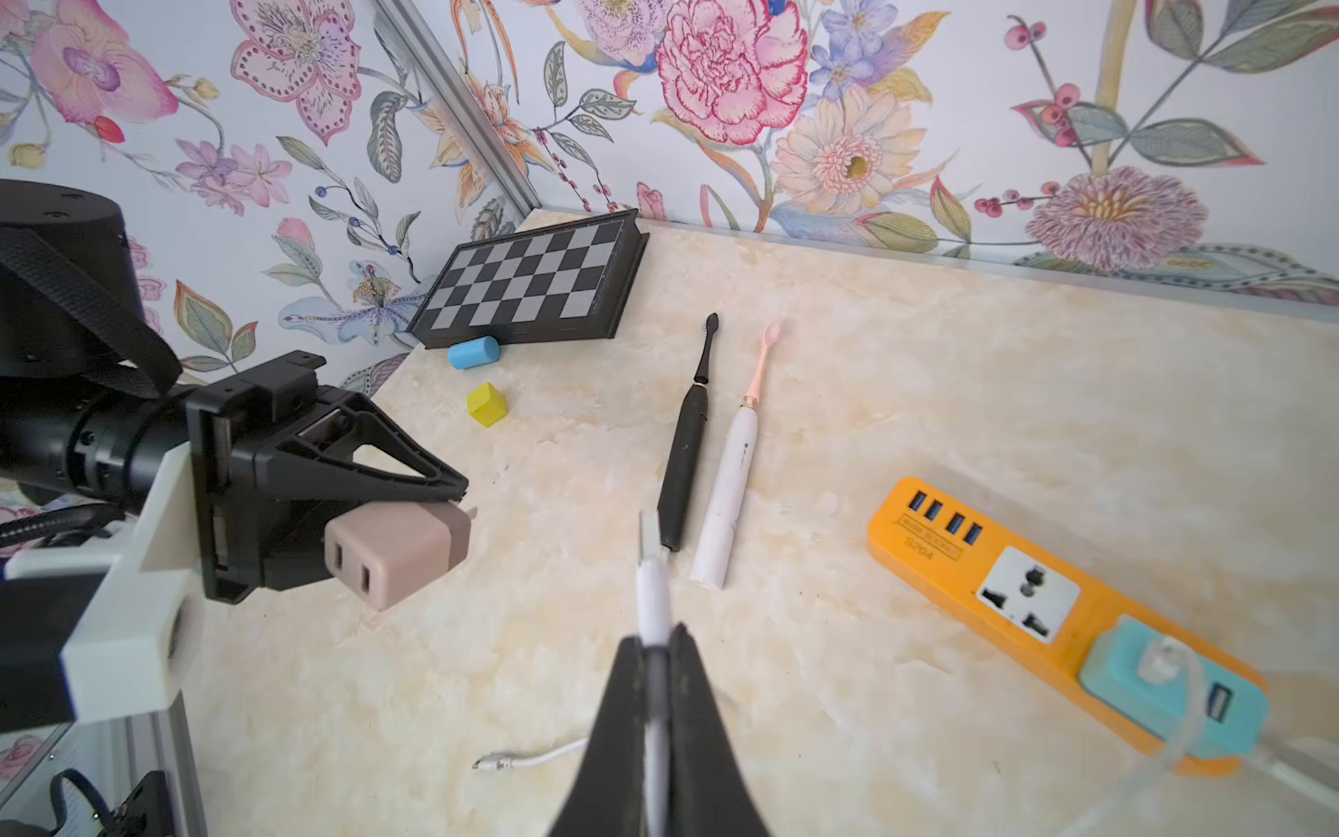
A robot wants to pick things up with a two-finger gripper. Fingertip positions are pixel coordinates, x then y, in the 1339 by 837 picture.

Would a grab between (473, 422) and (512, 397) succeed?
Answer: Yes

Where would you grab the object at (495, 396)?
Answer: [[470, 422], [515, 396]]

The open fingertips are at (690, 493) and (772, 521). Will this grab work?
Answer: No

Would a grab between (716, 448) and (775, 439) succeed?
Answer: Yes

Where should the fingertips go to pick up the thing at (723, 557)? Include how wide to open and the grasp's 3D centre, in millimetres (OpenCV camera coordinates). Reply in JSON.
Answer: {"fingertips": [[721, 437], [771, 444]], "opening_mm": 43, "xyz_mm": [75, 29, 384]}

